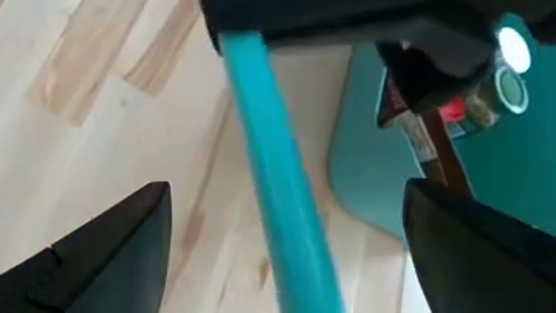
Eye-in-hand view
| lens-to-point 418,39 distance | 0.143 m. |
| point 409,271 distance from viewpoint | 0.485 m. |
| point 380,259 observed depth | 0.469 m. |
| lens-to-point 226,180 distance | 0.403 m. |
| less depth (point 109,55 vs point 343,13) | Point 343,13. |
